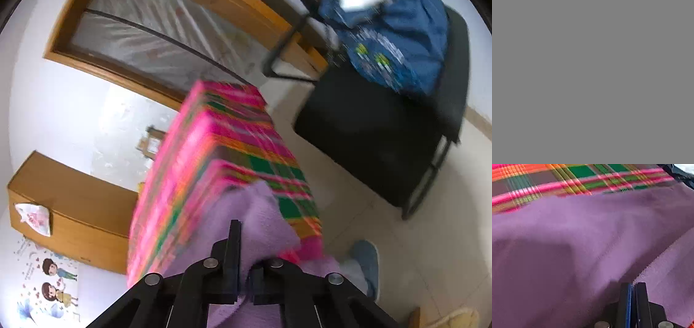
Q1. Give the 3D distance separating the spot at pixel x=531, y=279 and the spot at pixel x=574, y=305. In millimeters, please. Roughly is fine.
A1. 38

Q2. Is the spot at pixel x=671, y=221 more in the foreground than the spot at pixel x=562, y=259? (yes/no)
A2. no

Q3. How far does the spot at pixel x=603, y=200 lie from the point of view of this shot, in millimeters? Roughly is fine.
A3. 216

